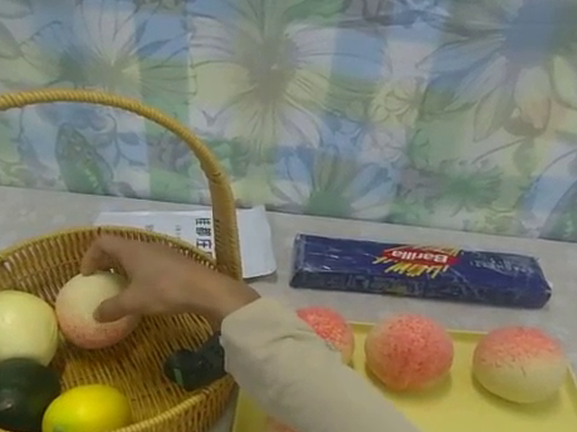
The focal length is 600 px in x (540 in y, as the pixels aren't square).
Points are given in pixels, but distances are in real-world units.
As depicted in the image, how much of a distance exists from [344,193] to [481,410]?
1.072 ft

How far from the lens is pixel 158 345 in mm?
548

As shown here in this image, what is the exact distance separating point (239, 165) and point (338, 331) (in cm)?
30.1

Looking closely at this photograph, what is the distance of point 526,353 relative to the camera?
501 millimetres

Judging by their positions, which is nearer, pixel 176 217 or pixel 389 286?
pixel 389 286

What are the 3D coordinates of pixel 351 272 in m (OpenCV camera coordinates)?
(0.066, 0.066, 0.633)

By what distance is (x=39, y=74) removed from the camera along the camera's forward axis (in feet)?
2.115

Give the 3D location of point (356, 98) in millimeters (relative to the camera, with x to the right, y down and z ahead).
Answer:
(73, -140, 655)

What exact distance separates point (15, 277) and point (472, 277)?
1.470ft

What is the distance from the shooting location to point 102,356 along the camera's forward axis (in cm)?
53.4

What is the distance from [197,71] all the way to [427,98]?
24.6 cm

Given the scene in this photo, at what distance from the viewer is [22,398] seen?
0.406m

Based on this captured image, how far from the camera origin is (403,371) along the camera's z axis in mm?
504

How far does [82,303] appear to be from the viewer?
49.7cm

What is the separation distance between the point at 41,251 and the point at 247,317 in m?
0.274

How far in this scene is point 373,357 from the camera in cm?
51.6

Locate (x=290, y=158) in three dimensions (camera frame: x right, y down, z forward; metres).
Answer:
(0.003, -0.076, 0.724)

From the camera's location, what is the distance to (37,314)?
1.609 feet

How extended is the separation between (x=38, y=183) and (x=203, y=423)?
45.3cm
